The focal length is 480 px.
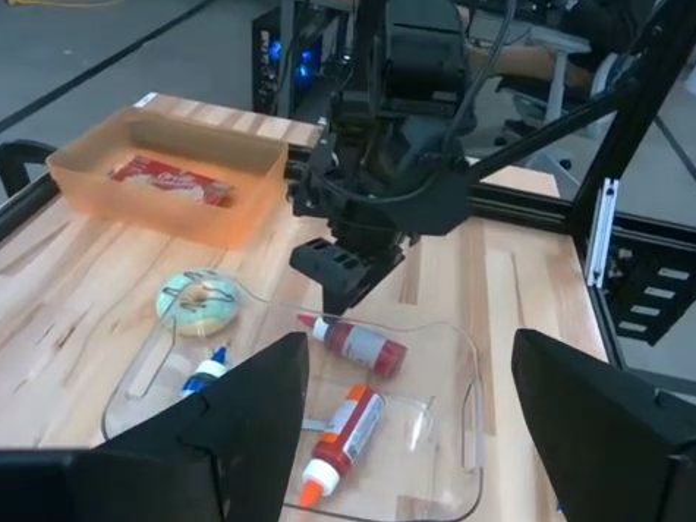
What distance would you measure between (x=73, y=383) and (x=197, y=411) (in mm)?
458

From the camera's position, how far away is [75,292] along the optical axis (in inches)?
21.05

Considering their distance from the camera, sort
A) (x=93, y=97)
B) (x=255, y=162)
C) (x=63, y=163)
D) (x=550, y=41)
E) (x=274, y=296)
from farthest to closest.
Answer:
(x=93, y=97), (x=550, y=41), (x=255, y=162), (x=63, y=163), (x=274, y=296)

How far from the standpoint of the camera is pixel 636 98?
592 millimetres

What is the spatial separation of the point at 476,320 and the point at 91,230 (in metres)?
0.494

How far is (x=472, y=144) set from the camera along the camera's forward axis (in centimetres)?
276.7

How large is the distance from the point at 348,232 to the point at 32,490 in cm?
36.4

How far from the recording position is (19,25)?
3.541 m

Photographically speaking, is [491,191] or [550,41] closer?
[491,191]

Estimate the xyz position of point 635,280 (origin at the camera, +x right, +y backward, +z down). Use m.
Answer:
(0.470, -0.747, 0.032)

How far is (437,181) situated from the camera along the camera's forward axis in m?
0.331

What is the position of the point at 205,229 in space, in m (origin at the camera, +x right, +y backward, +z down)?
(-0.177, -0.604, -0.039)

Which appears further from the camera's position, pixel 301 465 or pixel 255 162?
pixel 255 162

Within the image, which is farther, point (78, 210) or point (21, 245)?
point (78, 210)

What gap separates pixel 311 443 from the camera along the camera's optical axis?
0.429 meters

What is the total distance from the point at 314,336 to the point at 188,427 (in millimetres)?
458

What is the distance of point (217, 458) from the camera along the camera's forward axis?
58mm

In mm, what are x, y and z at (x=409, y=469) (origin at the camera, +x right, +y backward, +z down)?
(56, -420, 187)

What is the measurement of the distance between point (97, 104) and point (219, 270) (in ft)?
8.866

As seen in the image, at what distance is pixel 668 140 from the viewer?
11.262ft

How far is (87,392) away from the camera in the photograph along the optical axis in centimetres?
44.6

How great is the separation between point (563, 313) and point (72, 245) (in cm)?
61.8

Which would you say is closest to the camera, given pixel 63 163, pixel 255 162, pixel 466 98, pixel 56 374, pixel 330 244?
pixel 466 98
